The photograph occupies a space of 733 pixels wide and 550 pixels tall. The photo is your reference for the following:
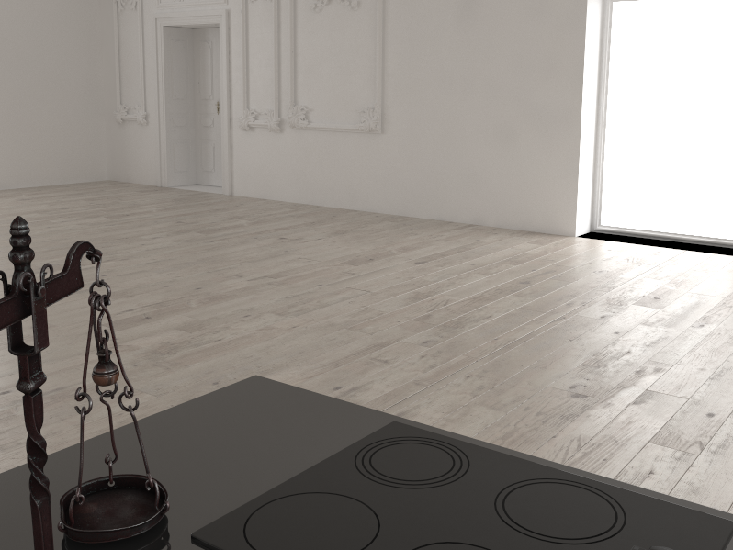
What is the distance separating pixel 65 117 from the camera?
41.4 ft

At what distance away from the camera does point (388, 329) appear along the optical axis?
17.3 ft

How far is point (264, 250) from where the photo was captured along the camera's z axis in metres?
7.77

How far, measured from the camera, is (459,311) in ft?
18.7

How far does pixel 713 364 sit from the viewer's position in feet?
15.2

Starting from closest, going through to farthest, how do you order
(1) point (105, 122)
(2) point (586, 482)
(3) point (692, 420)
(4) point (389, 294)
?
(2) point (586, 482)
(3) point (692, 420)
(4) point (389, 294)
(1) point (105, 122)

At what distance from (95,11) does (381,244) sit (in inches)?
294

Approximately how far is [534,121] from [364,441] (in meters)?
7.65

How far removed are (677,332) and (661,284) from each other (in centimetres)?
140

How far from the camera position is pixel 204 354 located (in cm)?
476

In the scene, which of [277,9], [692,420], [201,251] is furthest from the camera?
[277,9]

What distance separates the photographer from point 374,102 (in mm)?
9898

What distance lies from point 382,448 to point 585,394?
115 inches

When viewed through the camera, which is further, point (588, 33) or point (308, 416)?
point (588, 33)

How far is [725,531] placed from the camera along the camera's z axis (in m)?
1.19

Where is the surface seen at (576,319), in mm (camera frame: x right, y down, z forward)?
(1433, 300, 5520)

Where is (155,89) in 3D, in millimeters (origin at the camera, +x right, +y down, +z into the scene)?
(-3178, -2802, 12225)

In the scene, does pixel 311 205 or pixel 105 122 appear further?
pixel 105 122

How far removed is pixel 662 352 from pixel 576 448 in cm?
158

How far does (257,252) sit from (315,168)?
3262 millimetres

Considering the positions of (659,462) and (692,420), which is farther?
(692,420)

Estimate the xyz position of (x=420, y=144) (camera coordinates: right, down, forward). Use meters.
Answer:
(0.64, -1.56, 9.60)

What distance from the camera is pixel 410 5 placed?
9.35 m
